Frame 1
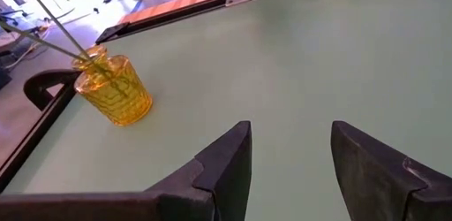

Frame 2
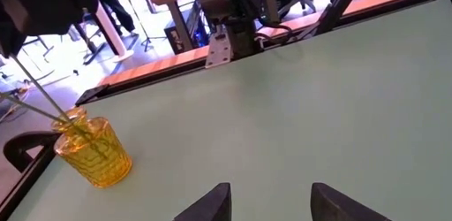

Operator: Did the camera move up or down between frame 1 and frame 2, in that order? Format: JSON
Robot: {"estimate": "up"}
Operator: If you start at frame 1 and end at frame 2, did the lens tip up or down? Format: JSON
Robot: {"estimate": "up"}
